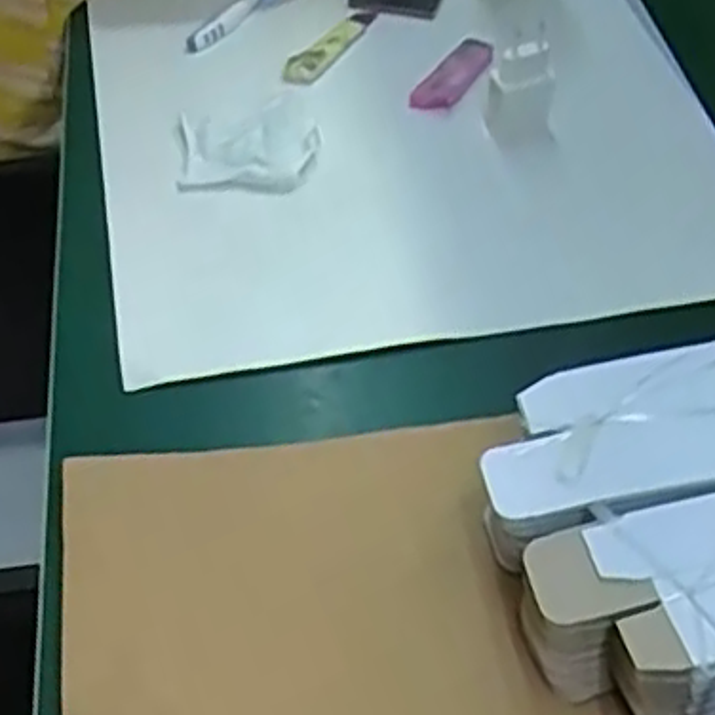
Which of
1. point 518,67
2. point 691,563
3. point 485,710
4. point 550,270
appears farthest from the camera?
point 550,270

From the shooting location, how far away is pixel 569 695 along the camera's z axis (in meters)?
0.486

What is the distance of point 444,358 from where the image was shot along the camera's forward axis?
63.2cm

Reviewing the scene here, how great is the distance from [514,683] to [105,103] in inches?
20.76

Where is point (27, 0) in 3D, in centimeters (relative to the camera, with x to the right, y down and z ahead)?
(-27.2, -29.3, 87.8)

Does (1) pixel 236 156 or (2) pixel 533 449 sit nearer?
(2) pixel 533 449

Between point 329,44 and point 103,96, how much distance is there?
176 millimetres

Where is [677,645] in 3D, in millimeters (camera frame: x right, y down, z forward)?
(128, 115, 434)

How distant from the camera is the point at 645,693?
439 millimetres

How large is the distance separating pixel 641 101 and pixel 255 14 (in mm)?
307

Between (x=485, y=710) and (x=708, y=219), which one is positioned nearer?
(x=485, y=710)

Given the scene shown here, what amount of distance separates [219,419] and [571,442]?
0.212m

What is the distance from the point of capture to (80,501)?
57.1 centimetres

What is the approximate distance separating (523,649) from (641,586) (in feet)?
0.259

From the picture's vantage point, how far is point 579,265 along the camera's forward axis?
0.810 metres

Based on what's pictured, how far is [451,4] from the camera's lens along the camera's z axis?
0.888 metres

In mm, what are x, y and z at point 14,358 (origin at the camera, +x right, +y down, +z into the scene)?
(-341, 1, 1045)

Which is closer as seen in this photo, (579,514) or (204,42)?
(579,514)

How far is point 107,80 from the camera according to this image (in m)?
0.827

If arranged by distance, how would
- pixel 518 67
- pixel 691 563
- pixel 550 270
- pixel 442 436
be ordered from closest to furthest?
1. pixel 691 563
2. pixel 442 436
3. pixel 518 67
4. pixel 550 270

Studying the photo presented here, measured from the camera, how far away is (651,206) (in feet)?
2.576

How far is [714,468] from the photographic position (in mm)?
482

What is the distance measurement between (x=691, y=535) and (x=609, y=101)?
42.0cm
